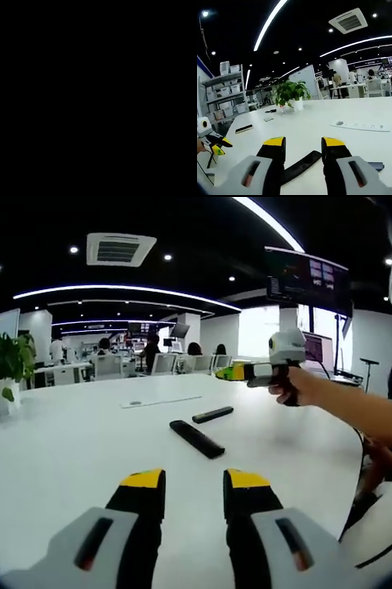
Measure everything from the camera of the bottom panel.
Measured from the camera, the white table seen at (64, 450) is 23.9 cm away.
The depth at point (326, 393) is 25.9 cm.
Depth-wise, of point (184, 299) and point (83, 466), the nearer is point (83, 466).
Along the camera's viewing axis, point (72, 427) is 33.3 cm out.
In terms of distance to the camera, between point (239, 327) and point (70, 450) the larger belongs to point (239, 327).
Going straight from point (83, 466) to point (70, 450) covers 6.4 cm.
